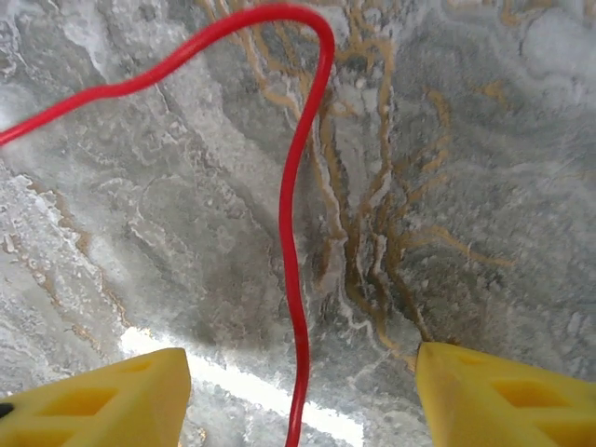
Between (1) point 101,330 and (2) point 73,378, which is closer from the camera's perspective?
(2) point 73,378

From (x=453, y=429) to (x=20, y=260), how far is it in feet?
0.409

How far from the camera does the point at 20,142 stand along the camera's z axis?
0.333ft

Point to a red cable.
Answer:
(289, 214)

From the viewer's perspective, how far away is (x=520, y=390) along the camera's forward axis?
0.071m

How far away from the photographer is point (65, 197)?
0.336 feet

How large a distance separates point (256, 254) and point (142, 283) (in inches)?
1.40

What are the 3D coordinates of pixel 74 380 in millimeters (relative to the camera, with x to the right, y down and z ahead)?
(-45, 32, 73)

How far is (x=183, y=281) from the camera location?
101 mm

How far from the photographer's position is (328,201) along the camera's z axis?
0.298ft

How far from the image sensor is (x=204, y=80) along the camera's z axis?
0.296ft

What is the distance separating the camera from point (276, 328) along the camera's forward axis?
9.9cm

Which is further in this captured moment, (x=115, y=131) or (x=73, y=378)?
(x=115, y=131)

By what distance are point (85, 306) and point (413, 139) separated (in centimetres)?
10.4

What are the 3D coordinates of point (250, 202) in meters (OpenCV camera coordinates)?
(-0.012, -0.006, 0.094)

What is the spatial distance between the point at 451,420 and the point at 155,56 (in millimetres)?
108

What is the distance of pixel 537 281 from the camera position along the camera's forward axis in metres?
0.086

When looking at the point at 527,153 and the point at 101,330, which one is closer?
the point at 527,153
